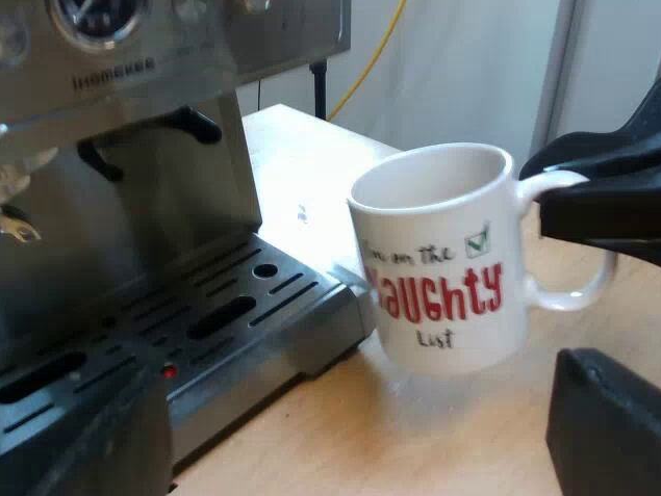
Prompt: Find the mug and give the pixel.
Response: 440,258

Prompt: Quick sanity check: the surface at 530,145 more than 200 centimetres out from the camera?
Response: No.

